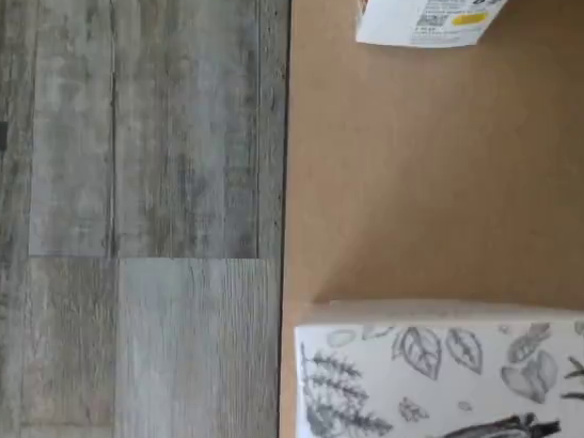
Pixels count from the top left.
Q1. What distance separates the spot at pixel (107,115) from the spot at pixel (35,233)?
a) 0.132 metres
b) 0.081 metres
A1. b

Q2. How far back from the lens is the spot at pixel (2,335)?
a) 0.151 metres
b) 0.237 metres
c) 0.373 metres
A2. c

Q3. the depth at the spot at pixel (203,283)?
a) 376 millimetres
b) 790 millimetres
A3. a

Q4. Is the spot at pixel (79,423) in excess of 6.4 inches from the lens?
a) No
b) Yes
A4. b

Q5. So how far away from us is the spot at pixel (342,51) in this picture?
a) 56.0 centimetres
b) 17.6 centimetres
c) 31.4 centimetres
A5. c

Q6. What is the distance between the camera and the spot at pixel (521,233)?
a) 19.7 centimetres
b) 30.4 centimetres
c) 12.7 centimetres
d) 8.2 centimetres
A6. b

